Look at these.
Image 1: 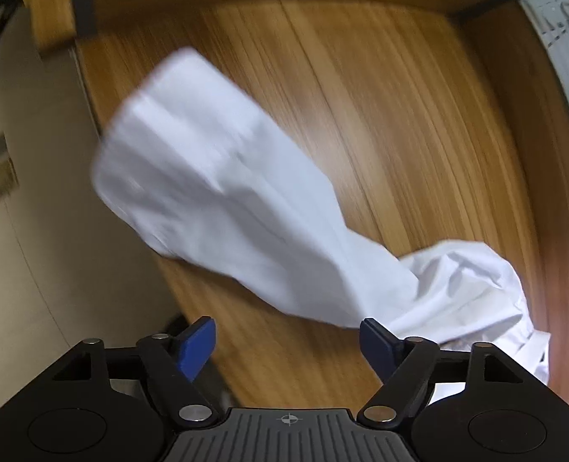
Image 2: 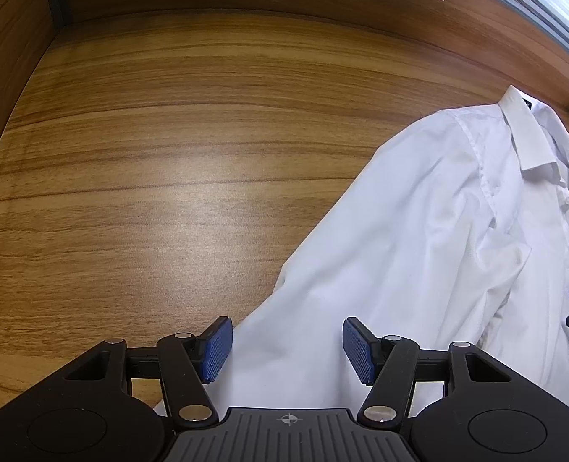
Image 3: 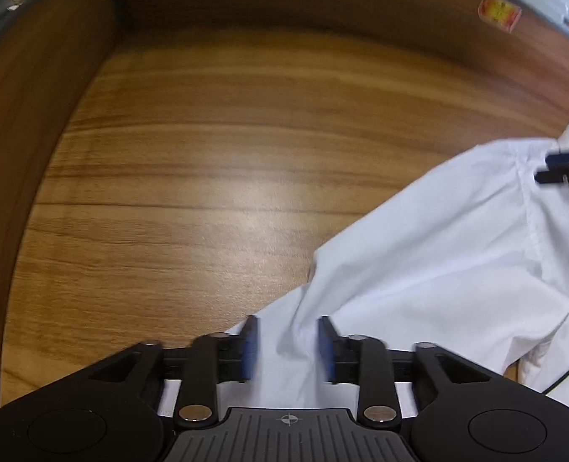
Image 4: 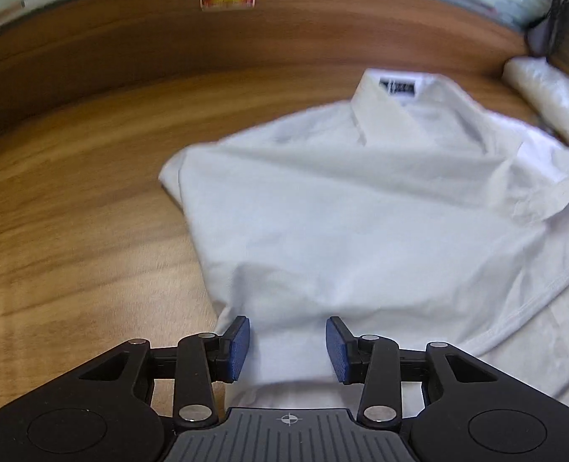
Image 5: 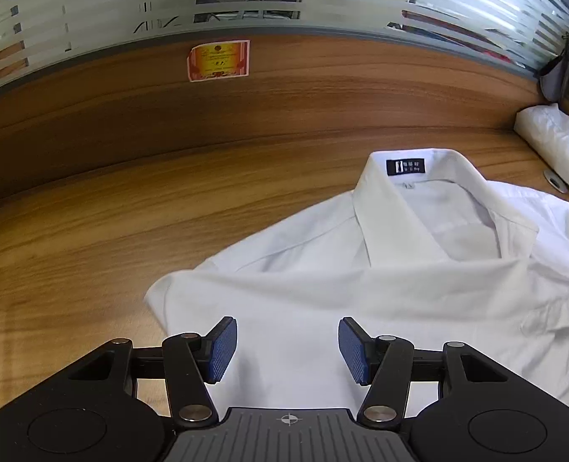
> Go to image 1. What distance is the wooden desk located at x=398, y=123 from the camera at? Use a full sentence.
The wooden desk located at x=398, y=123 appears at a camera distance of 11.0 in.
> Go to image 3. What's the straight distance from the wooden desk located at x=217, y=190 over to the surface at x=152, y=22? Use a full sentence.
The surface at x=152, y=22 lies at a distance from the wooden desk located at x=217, y=190 of about 10.8 in.
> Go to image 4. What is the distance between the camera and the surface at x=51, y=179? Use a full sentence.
The surface at x=51, y=179 is at a depth of 8.6 in.
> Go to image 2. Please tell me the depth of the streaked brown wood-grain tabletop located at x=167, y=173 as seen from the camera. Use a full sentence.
Measured from the camera, the streaked brown wood-grain tabletop located at x=167, y=173 is 8.0 in away.
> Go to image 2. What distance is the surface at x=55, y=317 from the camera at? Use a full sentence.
The camera sees the surface at x=55, y=317 at a depth of 5.9 in.
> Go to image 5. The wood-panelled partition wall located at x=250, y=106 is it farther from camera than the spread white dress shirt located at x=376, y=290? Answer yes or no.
yes
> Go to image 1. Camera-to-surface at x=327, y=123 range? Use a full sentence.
The surface at x=327, y=123 sits 9.5 in from the camera.
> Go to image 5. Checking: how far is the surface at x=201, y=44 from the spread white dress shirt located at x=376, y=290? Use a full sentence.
distance from the surface at x=201, y=44 to the spread white dress shirt located at x=376, y=290 is roughly 10.4 in
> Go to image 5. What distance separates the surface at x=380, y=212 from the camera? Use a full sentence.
The range from the camera to the surface at x=380, y=212 is 9.5 in.
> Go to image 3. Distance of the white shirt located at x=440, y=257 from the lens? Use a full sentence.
The white shirt located at x=440, y=257 appears at a camera distance of 7.0 in.
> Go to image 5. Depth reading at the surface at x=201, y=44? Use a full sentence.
The camera is separated from the surface at x=201, y=44 by 9.9 in.
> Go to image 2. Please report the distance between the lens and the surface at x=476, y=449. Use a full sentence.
The depth of the surface at x=476, y=449 is 1.7 in.
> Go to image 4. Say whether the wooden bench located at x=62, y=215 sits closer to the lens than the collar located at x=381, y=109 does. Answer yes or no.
yes
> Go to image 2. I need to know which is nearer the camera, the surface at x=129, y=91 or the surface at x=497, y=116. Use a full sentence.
Looking at the surface at x=129, y=91 and the surface at x=497, y=116, what sits nearer the lens is the surface at x=129, y=91.
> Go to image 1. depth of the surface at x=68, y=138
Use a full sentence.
Along the camera's viewing axis, the surface at x=68, y=138 is 26.5 in out.
